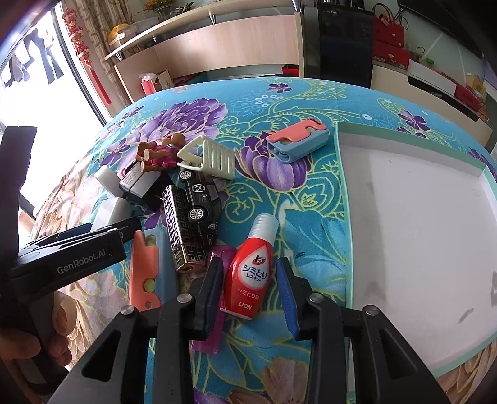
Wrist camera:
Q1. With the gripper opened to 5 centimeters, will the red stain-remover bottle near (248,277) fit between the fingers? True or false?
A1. true

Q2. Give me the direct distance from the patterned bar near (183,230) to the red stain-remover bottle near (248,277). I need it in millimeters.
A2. roughly 61 millimeters

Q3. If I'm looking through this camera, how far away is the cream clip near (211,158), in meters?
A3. roughly 0.151 meters

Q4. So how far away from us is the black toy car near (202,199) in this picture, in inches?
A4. roughly 5.5 inches

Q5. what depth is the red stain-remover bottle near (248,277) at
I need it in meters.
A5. roughly 0.111 meters

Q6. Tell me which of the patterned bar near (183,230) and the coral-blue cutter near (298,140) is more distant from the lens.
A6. the coral-blue cutter

